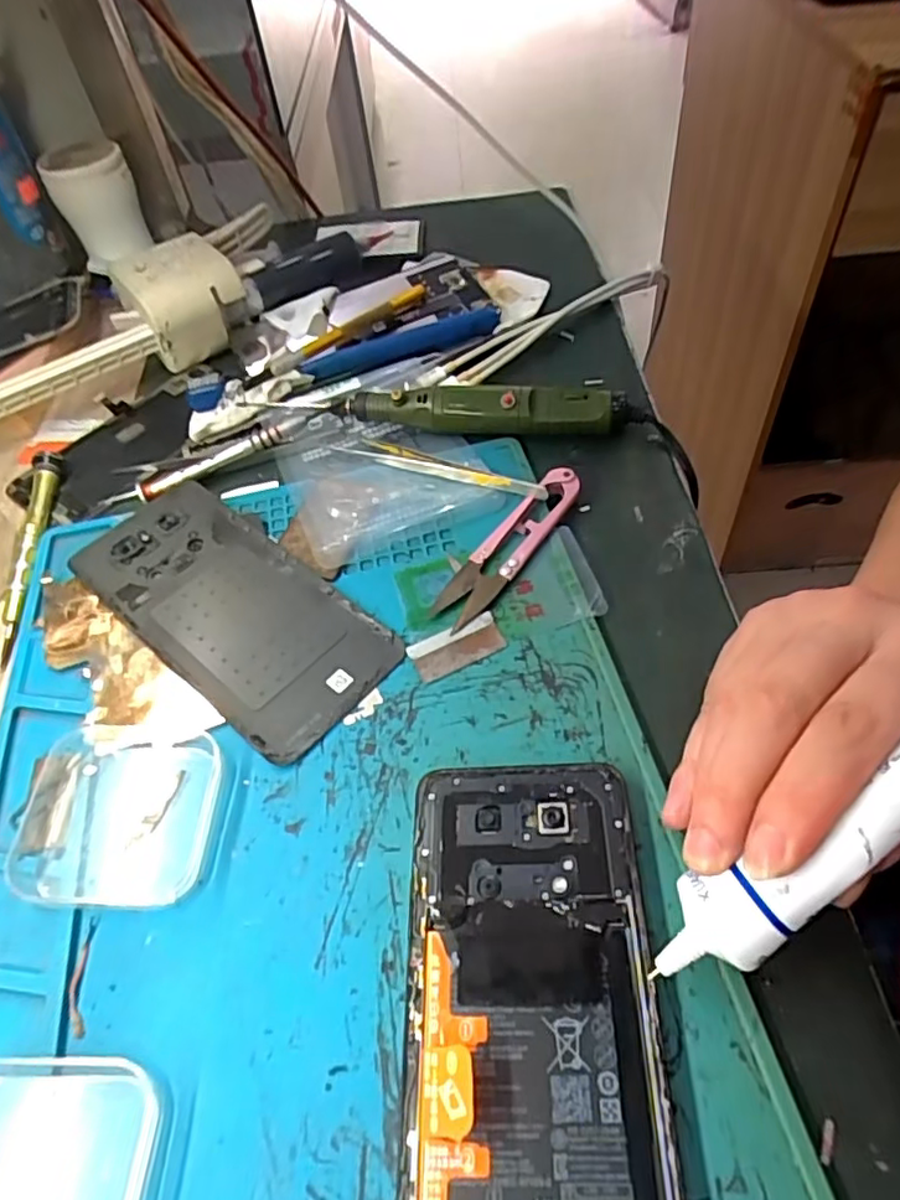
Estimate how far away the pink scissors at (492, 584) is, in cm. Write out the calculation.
Edges: (568, 467), (438, 614)
Physical size across the line of sight ≈ 8.9 cm
Size in the image = √((568 - 438)² + (614 - 467)²) = 196 px
Focal length ≈ 690 px
Distance = focal length · physical size / size in the image = 690 · 8.9 / 196 = 31.3 cm
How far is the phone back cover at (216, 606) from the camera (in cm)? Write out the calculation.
Edges: (131, 514), (346, 718)
Physical size across the line of sight ≈ 13.3 cm
Size in the image = √((346 - 131)² + (718 - 514)²) = 296 px
Distance = focal length · physical size / size in the image = 690 · 13.3 / 296 = 31.0 cm
